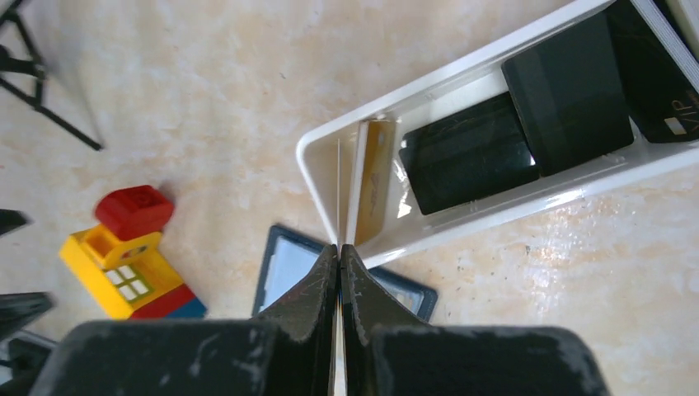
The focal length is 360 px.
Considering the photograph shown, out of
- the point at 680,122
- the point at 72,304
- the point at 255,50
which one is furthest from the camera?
the point at 72,304

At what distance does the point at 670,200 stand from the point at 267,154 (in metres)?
0.30

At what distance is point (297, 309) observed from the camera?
80 millimetres

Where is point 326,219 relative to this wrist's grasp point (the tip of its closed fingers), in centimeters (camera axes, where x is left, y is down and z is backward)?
(1.2, -0.8, -9.3)

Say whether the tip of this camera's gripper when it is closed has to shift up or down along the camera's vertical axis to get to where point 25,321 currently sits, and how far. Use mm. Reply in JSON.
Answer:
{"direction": "down", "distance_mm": 49}

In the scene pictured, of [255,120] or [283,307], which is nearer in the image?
[283,307]

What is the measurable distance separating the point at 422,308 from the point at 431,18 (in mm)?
223

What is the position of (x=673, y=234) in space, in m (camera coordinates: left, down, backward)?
(-0.212, 0.023, -0.231)

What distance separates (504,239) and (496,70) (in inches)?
4.81

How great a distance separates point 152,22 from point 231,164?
15.4cm

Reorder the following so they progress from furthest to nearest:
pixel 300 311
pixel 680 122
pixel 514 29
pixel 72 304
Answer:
pixel 72 304, pixel 514 29, pixel 680 122, pixel 300 311

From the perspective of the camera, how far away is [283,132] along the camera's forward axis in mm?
310

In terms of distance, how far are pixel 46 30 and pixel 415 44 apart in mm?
400

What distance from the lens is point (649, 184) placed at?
0.23 metres

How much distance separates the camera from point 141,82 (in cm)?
35.2

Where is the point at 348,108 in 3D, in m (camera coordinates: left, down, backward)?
(0.001, -0.074, -0.287)

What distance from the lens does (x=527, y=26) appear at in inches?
7.18

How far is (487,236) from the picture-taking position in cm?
27.1

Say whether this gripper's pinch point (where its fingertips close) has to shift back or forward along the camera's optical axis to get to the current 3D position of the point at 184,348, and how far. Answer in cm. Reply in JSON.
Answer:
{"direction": "back", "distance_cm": 11.7}

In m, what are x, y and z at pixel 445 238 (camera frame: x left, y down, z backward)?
(-0.058, 0.023, -0.217)

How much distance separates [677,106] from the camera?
185mm

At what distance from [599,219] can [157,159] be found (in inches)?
15.48

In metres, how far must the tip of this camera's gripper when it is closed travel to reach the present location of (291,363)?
0.11

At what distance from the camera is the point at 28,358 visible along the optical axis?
49.8cm

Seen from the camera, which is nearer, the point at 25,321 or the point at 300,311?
the point at 300,311

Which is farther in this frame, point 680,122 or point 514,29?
point 514,29

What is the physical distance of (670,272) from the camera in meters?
0.24
